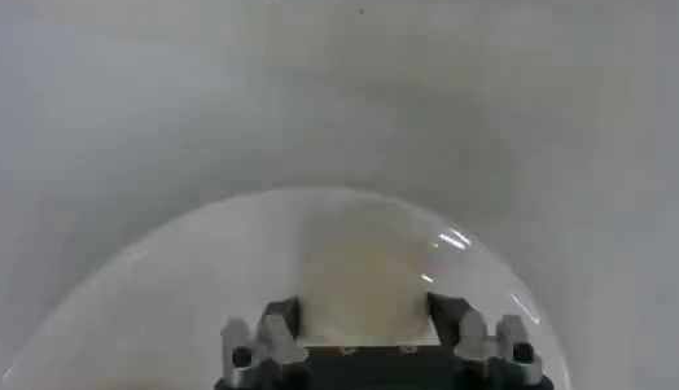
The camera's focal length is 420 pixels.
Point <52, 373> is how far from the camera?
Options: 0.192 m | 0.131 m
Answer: 0.192 m
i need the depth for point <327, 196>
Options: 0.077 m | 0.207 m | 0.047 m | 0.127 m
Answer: 0.207 m
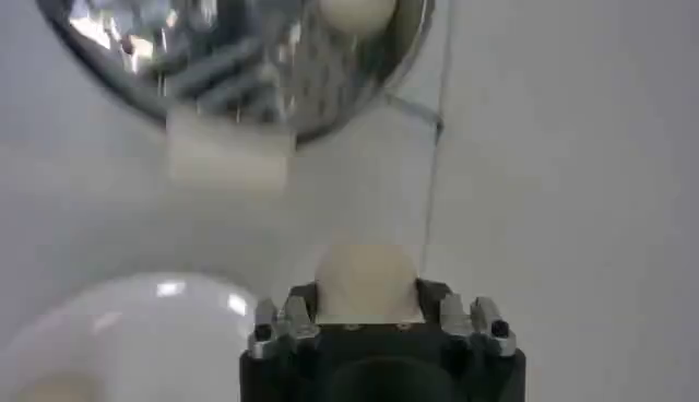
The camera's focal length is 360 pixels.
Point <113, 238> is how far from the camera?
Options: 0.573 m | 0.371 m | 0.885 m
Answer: 0.371 m
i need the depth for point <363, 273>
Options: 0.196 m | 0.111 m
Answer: 0.196 m
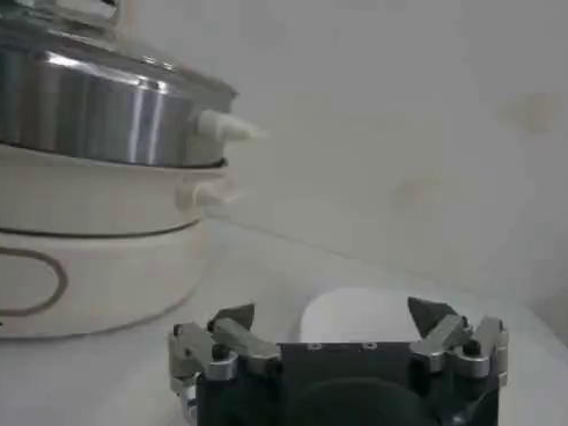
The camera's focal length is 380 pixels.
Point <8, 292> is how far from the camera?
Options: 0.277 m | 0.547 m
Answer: 0.277 m
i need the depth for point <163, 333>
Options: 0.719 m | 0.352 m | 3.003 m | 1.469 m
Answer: 0.352 m
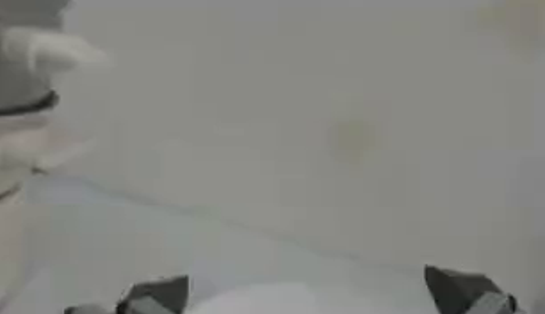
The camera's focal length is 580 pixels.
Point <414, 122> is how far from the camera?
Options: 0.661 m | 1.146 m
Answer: 0.661 m
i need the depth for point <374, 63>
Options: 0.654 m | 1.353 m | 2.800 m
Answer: 0.654 m
